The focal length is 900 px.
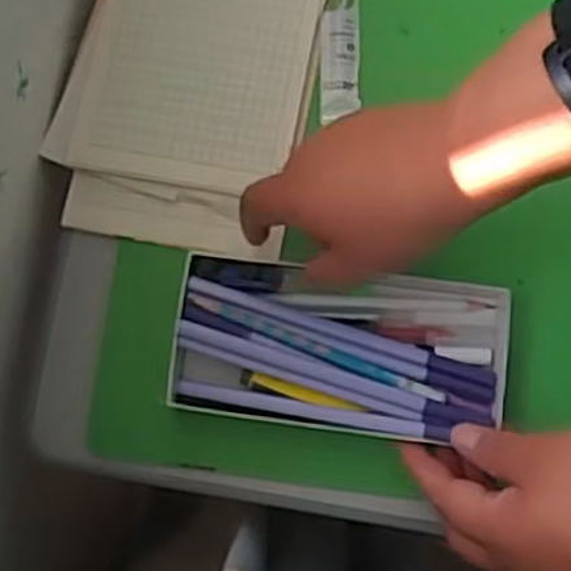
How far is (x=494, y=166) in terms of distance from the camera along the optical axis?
1.229 feet

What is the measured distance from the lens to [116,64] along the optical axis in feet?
1.78

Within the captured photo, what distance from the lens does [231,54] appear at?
546 mm

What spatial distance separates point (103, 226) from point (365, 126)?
0.585ft

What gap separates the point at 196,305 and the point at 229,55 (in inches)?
6.34

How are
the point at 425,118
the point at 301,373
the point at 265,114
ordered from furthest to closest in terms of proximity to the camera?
the point at 265,114 → the point at 301,373 → the point at 425,118

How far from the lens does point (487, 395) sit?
1.619ft

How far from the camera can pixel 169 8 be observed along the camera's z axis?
54.7 cm

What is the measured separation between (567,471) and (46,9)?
0.38 metres

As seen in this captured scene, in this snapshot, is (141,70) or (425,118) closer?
(425,118)

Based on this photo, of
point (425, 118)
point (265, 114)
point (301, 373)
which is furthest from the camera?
point (265, 114)

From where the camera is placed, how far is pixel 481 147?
1.220ft

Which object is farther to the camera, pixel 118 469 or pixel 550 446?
pixel 118 469

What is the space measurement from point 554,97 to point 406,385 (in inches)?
7.57

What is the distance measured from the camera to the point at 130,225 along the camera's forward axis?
53.0cm

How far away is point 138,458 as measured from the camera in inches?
20.07

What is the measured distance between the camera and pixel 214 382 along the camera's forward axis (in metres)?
0.50

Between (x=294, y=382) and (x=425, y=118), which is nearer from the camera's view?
(x=425, y=118)

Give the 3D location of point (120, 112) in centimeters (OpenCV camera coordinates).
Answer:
(-9.9, -10.3, 53.3)

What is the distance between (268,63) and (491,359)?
22.0cm

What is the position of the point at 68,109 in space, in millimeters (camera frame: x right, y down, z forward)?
(-130, -106, 537)

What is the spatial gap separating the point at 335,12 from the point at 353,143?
148 mm

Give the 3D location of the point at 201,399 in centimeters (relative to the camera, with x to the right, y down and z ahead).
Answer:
(-4.6, 6.3, 49.6)
